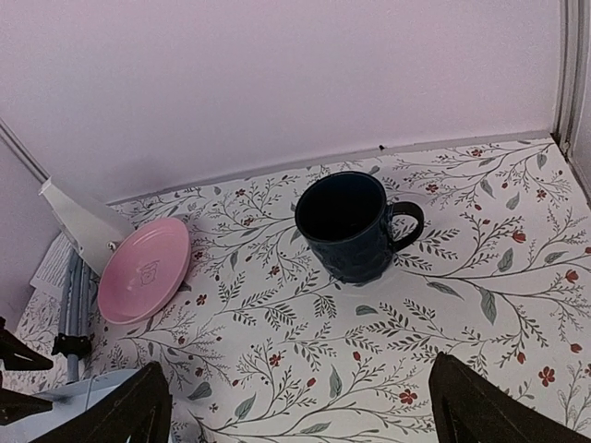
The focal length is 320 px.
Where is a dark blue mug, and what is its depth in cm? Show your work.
Pixel: (345, 214)
Endpoints: (316, 182), (392, 257)
Span in the image = sqrt((392 - 316)^2 + (257 - 182)^2) = 107 px
Physical span ≈ 10.9 cm
Depth = focal length * physical span / span in the image = 320 * 10.9 / 107 = 32.6 cm
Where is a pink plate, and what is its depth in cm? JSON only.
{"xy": [144, 272], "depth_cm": 46.7}
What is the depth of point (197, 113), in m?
0.497
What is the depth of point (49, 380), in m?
0.392
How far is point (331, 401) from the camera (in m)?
0.254
